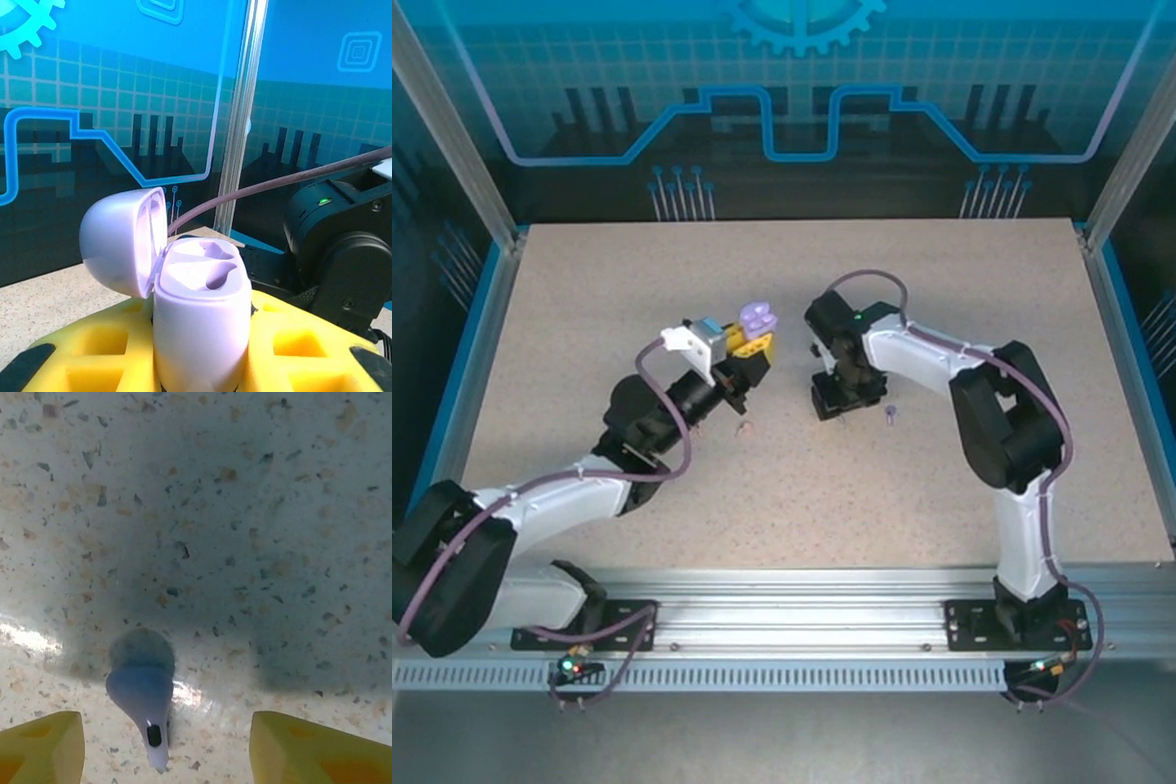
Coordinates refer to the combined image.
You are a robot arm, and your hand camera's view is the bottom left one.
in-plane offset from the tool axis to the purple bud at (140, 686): left 0.006 metres and up 0.009 metres
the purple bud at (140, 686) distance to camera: 0.094 metres
